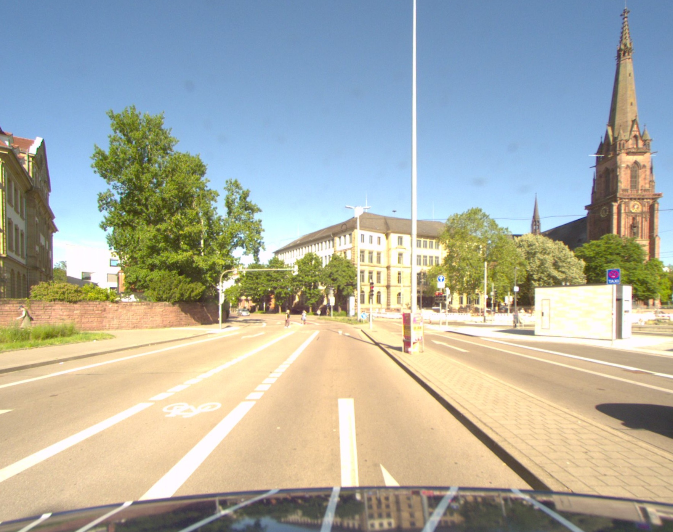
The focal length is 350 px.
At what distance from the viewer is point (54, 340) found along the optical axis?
16.5 m

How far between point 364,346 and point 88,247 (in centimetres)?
8313

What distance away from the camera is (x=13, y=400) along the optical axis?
22.2 feet

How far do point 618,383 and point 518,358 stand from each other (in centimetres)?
405

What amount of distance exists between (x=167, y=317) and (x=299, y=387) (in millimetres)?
26948

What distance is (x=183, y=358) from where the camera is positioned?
41.4ft

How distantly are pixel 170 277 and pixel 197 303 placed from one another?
167 inches

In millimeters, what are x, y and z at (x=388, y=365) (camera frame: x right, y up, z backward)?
(1541, -2924, -9851)

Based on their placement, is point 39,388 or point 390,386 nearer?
point 390,386

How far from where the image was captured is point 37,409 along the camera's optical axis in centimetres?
606

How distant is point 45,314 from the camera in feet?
74.2

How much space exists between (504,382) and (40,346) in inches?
701

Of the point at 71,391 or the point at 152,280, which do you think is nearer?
the point at 71,391

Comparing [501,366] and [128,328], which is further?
[128,328]

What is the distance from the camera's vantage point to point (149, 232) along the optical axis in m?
37.7

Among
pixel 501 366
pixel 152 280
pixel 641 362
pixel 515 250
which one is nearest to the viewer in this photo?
pixel 501 366

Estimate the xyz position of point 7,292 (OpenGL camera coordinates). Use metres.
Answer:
(-29.00, -2.44, -30.68)

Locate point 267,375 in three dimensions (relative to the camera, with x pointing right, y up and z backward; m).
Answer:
(-1.79, -2.88, -8.76)

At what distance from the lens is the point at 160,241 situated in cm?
3235

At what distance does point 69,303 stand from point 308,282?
56.6 meters

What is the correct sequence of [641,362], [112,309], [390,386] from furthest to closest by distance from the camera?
[112,309] → [641,362] → [390,386]

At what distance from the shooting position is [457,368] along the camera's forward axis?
8.51 metres

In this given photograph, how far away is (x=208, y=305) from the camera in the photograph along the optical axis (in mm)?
36566
